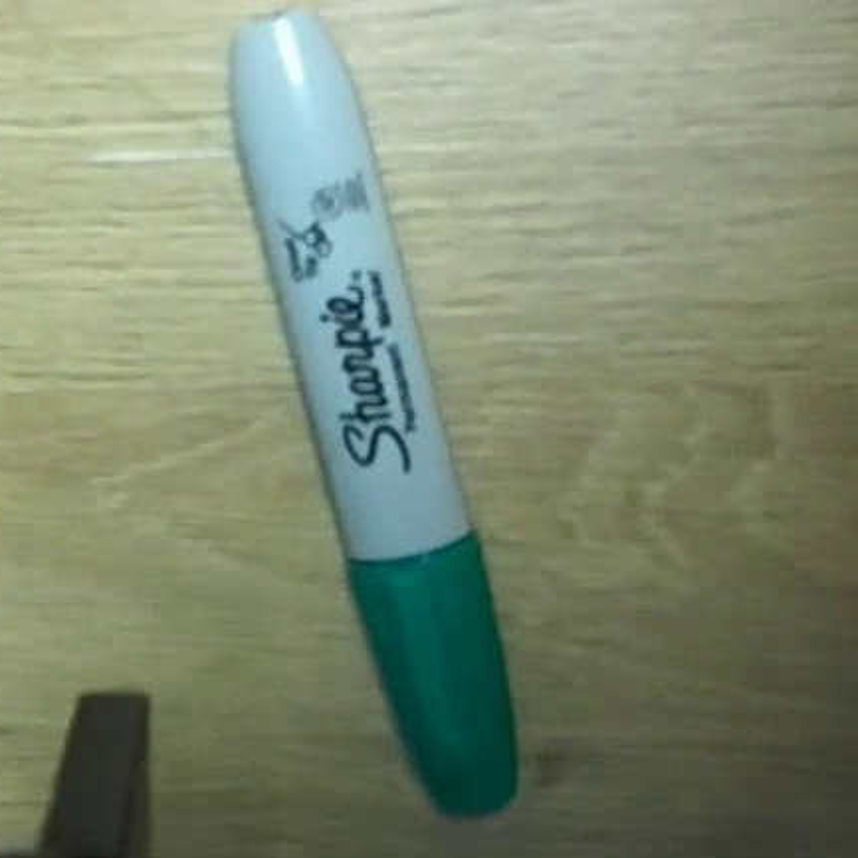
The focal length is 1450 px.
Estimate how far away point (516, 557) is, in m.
0.262
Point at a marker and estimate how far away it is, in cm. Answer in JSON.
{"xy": [308, 169], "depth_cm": 22.9}
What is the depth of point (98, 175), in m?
0.243
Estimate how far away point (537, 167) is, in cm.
23.6
